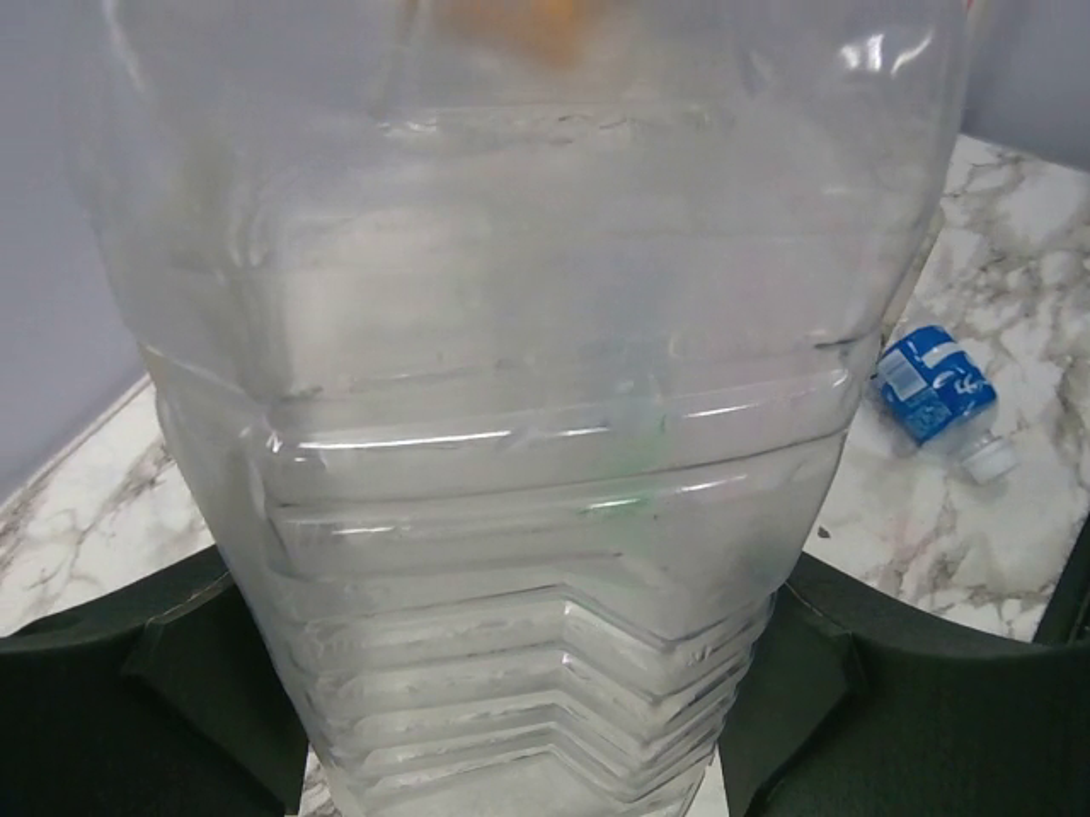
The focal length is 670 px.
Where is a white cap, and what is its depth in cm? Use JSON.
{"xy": [997, 458], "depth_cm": 46.2}
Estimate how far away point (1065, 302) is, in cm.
55.1
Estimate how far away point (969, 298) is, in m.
0.56
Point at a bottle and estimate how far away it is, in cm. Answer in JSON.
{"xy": [944, 400], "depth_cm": 46.9}
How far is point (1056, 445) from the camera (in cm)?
49.1
